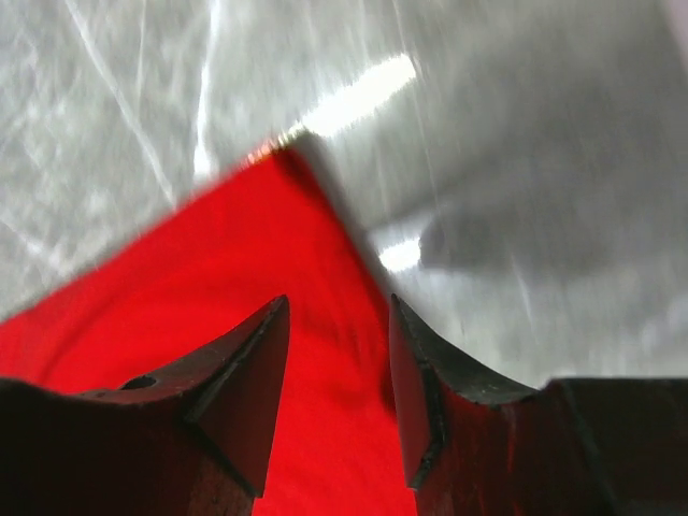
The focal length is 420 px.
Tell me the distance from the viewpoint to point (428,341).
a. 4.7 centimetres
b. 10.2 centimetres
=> b
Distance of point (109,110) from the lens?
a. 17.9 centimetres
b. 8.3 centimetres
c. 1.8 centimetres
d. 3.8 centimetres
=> a
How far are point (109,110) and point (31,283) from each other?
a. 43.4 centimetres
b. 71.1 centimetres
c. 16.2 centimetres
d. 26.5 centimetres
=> c
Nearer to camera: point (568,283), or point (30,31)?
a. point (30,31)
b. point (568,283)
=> b
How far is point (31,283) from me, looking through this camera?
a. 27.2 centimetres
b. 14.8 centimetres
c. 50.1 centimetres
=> a
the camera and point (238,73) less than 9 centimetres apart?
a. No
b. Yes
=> a
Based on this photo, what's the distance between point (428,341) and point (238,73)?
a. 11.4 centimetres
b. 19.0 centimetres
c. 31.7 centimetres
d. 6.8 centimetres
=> a
